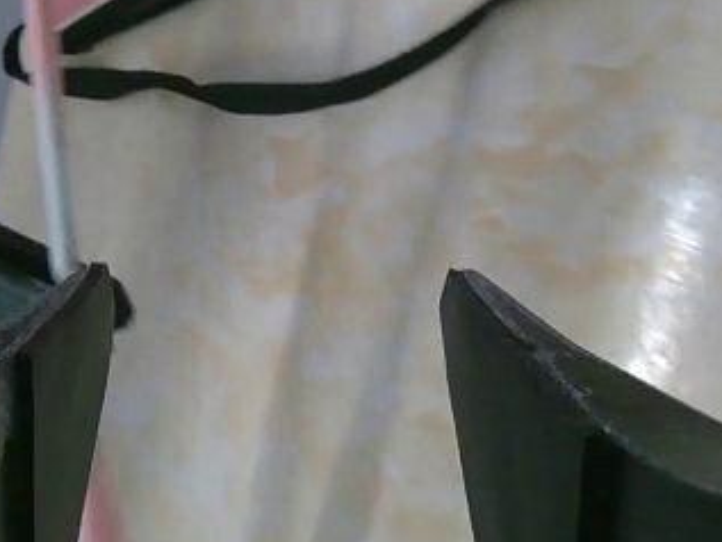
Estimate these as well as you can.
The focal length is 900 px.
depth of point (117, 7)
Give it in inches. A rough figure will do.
approx. 18 in
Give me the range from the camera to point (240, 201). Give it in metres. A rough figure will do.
approx. 0.39 m
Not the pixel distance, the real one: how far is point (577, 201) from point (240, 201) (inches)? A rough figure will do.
approx. 7 in
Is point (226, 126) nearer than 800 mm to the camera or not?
yep
